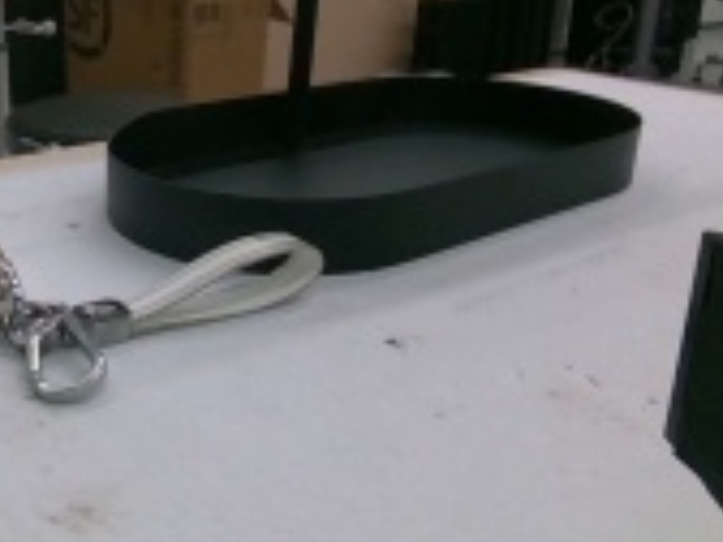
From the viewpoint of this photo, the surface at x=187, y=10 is 223 cm away.
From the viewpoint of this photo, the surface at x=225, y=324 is 31 cm away.
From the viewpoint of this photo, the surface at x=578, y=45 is 394 cm away.
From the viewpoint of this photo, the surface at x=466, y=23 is 323 cm away.
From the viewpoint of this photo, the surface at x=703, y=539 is 23 cm away.
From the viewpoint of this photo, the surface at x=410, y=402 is 27 cm away.
